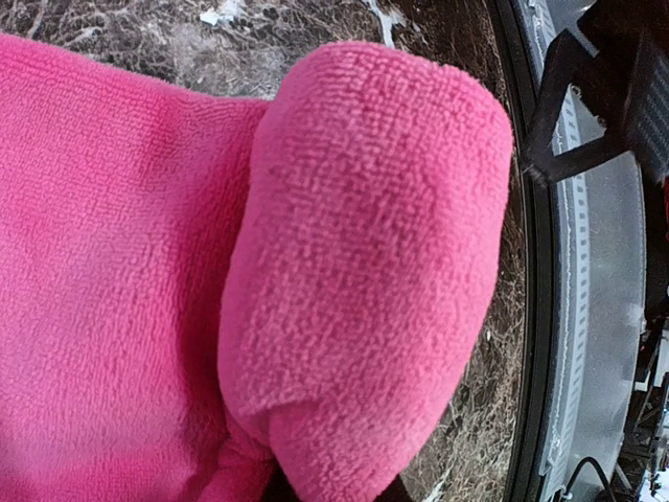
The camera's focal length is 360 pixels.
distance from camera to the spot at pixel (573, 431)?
25.9cm.
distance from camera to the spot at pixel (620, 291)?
33.4cm.
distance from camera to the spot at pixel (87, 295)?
6.3cm.
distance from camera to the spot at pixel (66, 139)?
6.0cm.
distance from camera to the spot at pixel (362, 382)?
5.4cm.
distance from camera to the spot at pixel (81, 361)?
6.0cm.
